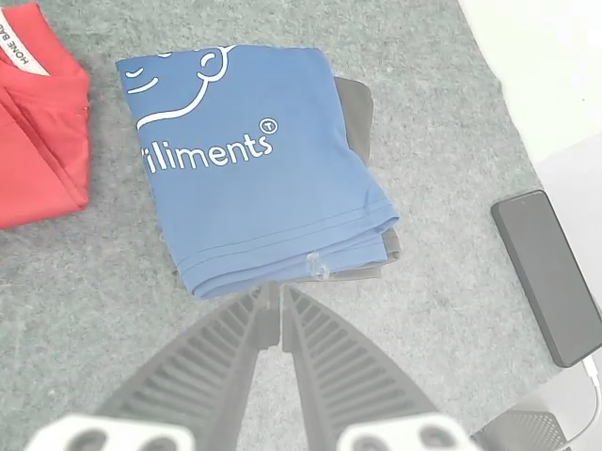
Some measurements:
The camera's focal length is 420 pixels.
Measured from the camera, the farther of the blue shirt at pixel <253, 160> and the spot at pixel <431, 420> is the blue shirt at pixel <253, 160>.
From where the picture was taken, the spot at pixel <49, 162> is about 9 inches away.
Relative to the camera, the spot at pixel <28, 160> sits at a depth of 9 inches.
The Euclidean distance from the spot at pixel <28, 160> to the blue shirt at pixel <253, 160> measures 5 inches.
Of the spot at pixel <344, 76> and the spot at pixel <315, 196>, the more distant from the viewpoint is the spot at pixel <344, 76>.
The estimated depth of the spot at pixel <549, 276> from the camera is 16 inches.
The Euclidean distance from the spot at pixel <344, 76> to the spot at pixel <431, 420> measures 14 inches.
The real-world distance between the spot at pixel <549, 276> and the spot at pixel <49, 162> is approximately 17 inches.
